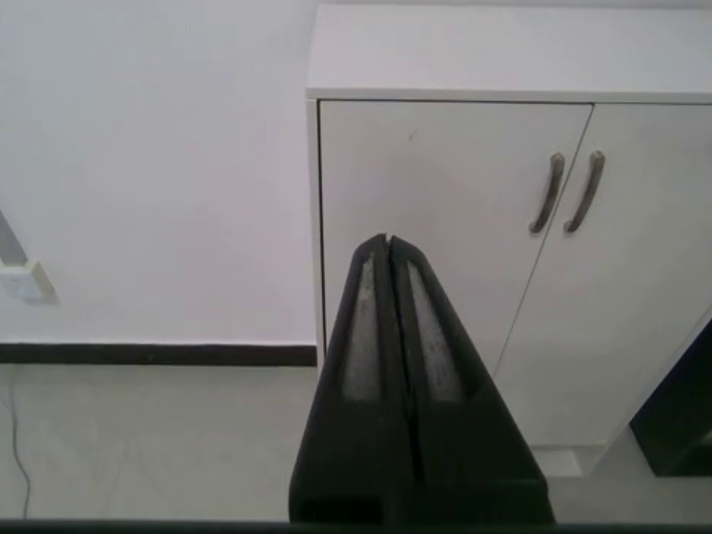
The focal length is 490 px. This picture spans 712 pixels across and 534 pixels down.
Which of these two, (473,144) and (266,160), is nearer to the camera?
(473,144)

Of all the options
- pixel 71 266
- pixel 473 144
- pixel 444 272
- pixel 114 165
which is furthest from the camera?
pixel 71 266

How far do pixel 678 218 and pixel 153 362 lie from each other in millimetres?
1086

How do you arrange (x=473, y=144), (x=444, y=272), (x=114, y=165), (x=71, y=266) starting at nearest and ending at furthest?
(x=473, y=144)
(x=444, y=272)
(x=114, y=165)
(x=71, y=266)

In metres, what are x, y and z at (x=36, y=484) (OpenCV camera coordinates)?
(-0.657, 0.447, 0.972)

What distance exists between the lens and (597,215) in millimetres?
551

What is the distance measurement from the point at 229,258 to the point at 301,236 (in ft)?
0.571

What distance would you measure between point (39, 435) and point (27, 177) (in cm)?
58.2

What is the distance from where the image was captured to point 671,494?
1030 mm

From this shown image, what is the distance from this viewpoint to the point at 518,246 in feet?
1.907

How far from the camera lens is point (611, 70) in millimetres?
490

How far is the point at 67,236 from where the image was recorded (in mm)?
914

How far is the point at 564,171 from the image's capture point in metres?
0.511

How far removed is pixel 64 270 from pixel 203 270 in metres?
0.284

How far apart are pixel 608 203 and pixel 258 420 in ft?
2.781

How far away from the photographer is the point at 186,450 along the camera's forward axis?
3.391ft

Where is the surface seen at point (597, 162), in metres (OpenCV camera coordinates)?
(0.245, -0.107, 0.497)

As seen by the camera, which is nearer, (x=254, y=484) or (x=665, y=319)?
(x=665, y=319)

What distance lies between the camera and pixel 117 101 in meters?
0.745

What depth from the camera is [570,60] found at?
1.669 feet

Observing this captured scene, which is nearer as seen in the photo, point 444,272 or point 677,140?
point 677,140

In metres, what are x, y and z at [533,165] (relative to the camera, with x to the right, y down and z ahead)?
(0.182, -0.105, 0.503)

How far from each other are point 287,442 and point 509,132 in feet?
2.724
